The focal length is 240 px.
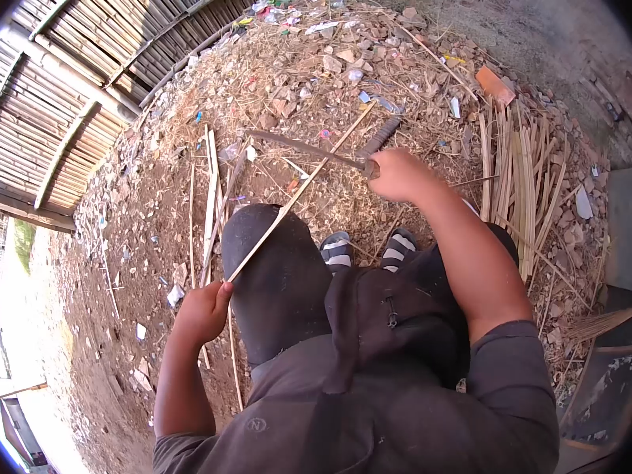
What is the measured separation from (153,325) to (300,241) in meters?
0.957

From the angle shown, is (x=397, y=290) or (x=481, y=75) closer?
(x=397, y=290)

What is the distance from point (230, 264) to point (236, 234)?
0.178 ft

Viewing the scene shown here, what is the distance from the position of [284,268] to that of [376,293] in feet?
0.539

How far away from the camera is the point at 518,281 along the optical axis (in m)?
0.232

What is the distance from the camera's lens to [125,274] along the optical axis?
3.184ft

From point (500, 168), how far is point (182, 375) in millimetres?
1049

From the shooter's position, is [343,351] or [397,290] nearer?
[343,351]

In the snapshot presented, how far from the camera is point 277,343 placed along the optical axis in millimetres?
402

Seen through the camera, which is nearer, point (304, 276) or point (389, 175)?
point (389, 175)

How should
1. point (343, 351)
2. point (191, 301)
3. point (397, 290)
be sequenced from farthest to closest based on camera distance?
point (191, 301), point (397, 290), point (343, 351)

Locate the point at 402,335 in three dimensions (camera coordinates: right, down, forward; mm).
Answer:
(95, 109, 241)

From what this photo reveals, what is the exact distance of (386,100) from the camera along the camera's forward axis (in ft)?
2.765

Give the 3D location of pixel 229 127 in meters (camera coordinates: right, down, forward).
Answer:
(-0.394, -0.500, 0.983)

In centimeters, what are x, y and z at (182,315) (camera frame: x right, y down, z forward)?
(-20.3, 12.0, 31.8)

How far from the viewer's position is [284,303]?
40.0cm

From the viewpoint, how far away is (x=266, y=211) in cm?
43.1

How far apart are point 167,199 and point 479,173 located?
135.9 centimetres

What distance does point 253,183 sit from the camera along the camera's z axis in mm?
906

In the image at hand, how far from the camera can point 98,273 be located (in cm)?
102.0

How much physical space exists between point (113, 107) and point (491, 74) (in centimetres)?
202.4

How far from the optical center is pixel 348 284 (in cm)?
33.7

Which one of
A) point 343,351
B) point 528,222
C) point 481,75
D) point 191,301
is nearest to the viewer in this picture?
point 343,351
